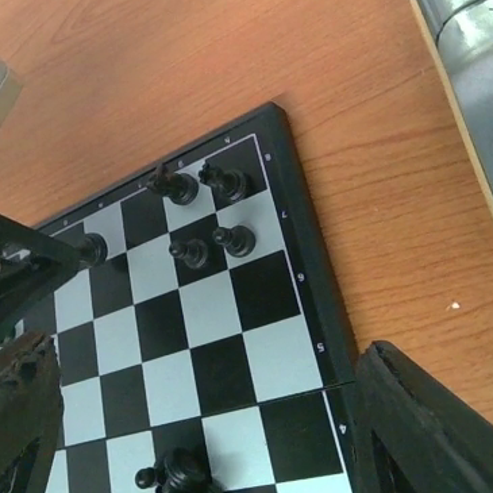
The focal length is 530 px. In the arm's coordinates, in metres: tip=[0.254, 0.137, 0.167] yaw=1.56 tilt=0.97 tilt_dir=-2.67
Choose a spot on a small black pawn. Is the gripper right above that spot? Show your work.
Small black pawn: pixel (237, 239)
Where the gripper would land: (429, 361)
Gap right in the picture ≈ -0.077 m
Gap up in the picture ≈ 0.058 m
Picture right, in the arm's axes = (cos(yaw), sin(yaw)) = (cos(1.56), sin(1.56)) = (0.011, 1.000)
Picture up, in the arm's axes = (-sin(yaw), cos(yaw)) = (-1.000, 0.011)
Move = gap right * picture right + gap up * picture up = -0.077 * (0.011, 1.000) + 0.058 * (-1.000, 0.011) = (-0.059, -0.076) m
Goal = tip + move = (0.254, 0.137) + (-0.059, -0.076) = (0.195, 0.061) m
Distance to move = sqrt((-0.059)^2 + (-0.076)^2) = 0.096 m
Lined up (within 0.02 m)? 0.096 >= 0.02, so no
